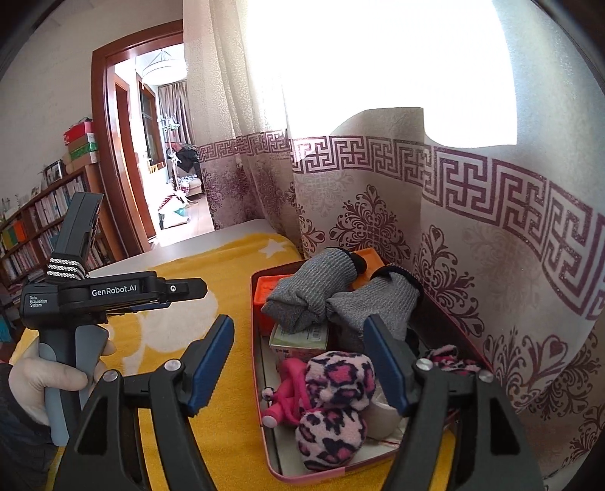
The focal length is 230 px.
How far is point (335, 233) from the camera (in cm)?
34.9
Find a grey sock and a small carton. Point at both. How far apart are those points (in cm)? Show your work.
Grey sock: pixel (297, 302), depth: about 18.8 cm
Small carton: pixel (303, 345), depth: about 19.6 cm
Difference across the image: about 4.1 cm
Depth difference = 19.6 - 18.8 = 0.8 cm
Total distance = sqrt(difference across the image^2 + depth difference^2) = sqrt(4.1^2 + 0.8^2) = 4.2 cm
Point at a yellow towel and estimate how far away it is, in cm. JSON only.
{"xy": [148, 338], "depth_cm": 27.7}
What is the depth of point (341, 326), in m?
0.191
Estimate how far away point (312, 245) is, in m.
0.354
